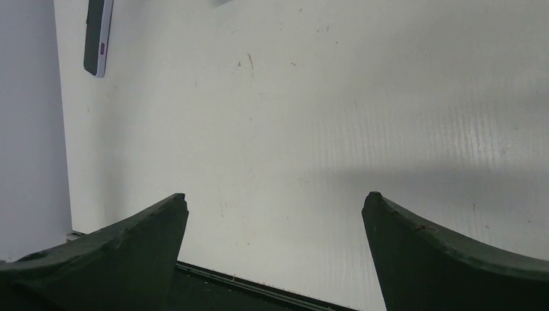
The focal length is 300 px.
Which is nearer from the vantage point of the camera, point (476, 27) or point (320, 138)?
point (476, 27)

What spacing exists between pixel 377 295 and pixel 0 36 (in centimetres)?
88.8

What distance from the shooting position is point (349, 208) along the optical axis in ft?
0.814

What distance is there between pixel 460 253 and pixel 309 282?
222 mm

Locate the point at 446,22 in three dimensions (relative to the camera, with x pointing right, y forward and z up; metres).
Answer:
(0.113, 0.199, 0.088)

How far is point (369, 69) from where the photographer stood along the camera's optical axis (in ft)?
0.767

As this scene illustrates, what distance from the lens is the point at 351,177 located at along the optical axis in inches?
9.69

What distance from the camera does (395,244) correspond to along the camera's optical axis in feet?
0.351

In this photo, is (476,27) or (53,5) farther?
(53,5)

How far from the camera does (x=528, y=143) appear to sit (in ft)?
0.568

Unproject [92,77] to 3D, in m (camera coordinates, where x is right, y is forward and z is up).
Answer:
(-0.352, 0.589, 0.152)

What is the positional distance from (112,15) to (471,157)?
573 millimetres

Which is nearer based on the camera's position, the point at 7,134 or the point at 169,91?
the point at 169,91

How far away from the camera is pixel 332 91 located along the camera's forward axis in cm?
25.5

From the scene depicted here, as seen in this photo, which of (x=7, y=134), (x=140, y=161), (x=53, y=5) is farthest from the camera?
(x=53, y=5)

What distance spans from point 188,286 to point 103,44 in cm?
43.0

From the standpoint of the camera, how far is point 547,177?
0.168 m

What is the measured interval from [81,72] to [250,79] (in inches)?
19.36

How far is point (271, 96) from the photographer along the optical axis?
0.298 metres

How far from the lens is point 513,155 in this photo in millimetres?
178

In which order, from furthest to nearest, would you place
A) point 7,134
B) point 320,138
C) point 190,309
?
point 7,134
point 190,309
point 320,138

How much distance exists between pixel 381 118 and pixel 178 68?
281 mm

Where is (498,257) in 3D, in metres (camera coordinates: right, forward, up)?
(0.053, 0.070, -0.024)
